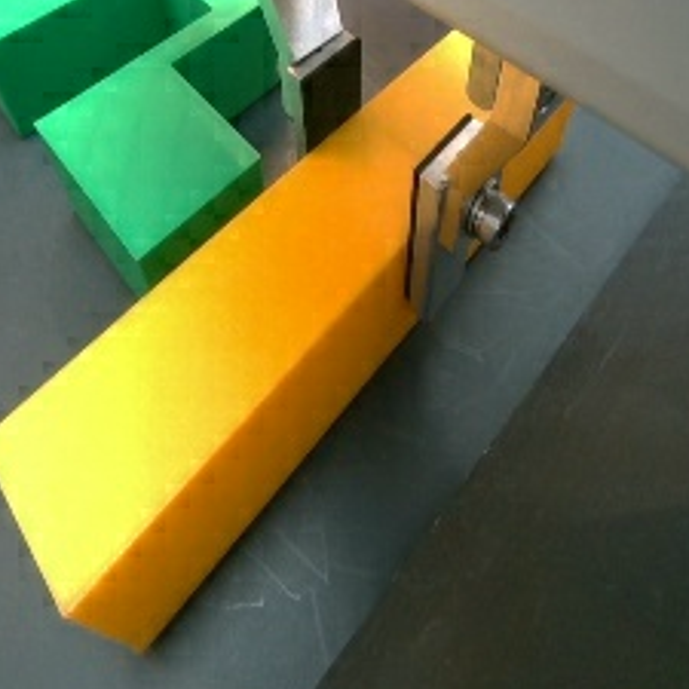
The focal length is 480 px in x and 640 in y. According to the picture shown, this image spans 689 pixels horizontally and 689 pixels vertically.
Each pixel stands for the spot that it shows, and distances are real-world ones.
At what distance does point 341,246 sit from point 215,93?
0.101 metres

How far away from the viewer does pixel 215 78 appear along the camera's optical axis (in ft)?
0.604

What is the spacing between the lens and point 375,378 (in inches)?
5.98

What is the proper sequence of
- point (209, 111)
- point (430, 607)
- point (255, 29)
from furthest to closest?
point (255, 29) > point (209, 111) > point (430, 607)

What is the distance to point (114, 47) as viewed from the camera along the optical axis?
0.201m

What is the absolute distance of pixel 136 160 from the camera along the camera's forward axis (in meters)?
0.147

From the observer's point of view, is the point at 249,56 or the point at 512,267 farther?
the point at 249,56

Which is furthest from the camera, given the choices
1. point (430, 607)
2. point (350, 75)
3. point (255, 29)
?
point (255, 29)

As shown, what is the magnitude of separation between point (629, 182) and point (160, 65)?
7.22 inches

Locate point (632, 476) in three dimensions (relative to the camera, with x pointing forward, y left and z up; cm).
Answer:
(9.9, -6.1, -2.1)

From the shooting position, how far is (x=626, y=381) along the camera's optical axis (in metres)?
0.120

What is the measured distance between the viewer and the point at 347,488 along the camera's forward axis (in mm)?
137

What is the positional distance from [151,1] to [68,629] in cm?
18.5

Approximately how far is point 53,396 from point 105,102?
9.0 cm

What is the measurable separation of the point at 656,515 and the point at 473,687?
0.043m

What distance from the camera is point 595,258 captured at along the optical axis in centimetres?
17.4

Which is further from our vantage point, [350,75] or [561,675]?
[350,75]

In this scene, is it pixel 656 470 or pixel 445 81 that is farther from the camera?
pixel 445 81

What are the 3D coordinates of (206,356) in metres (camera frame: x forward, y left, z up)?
(0.105, 0.030, -0.002)

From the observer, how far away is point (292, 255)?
11.9 centimetres

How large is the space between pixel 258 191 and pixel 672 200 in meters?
0.148

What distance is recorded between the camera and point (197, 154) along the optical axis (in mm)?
148

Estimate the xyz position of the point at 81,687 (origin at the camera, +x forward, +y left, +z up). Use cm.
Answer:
(11.6, 6.3, -6.2)
